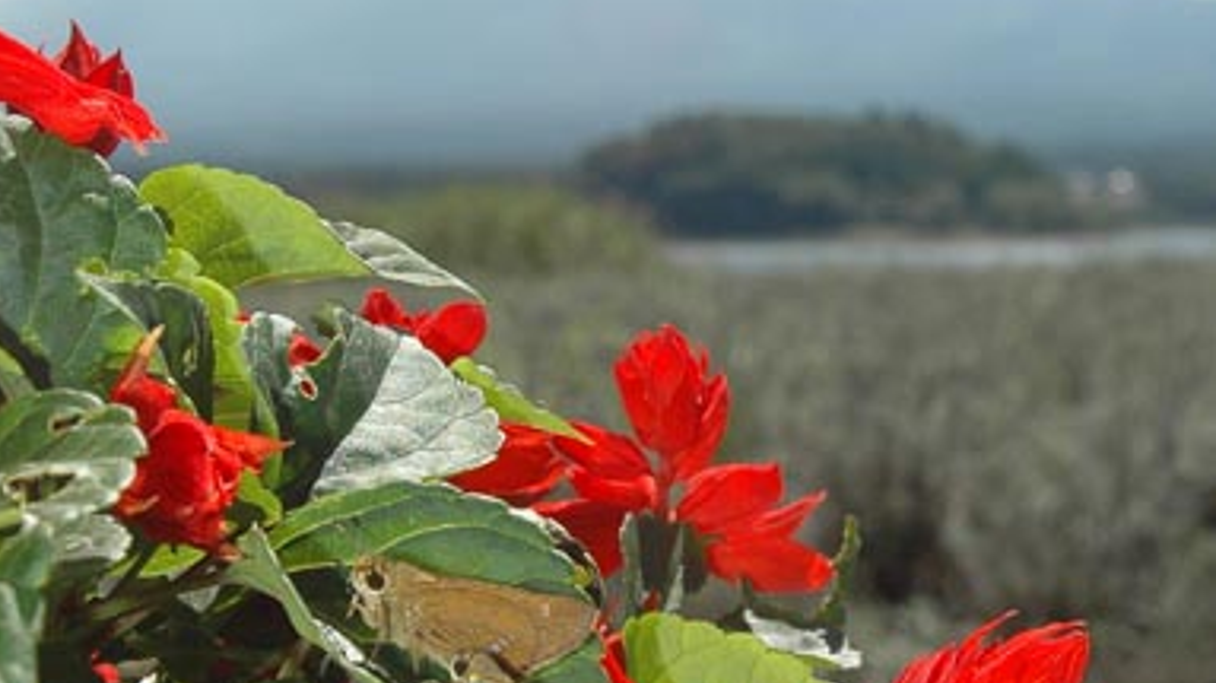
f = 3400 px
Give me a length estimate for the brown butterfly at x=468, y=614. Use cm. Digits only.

2.0

